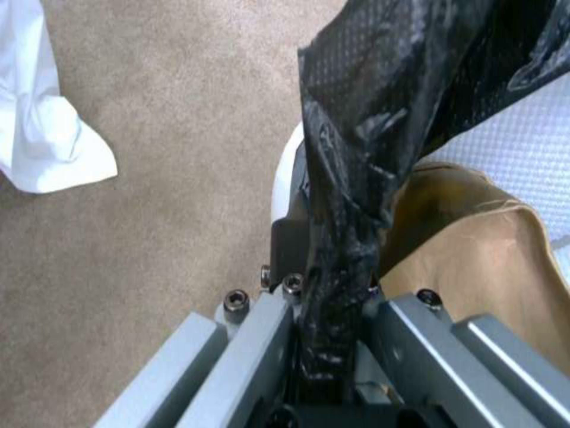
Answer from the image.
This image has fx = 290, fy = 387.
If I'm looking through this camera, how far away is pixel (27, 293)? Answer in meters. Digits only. 0.368
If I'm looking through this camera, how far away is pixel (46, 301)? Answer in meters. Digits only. 0.374
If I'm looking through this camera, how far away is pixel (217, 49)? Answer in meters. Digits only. 0.645
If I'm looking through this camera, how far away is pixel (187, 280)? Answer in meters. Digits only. 0.453
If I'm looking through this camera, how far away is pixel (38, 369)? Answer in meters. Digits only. 0.348
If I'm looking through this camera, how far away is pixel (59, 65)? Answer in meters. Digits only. 0.485
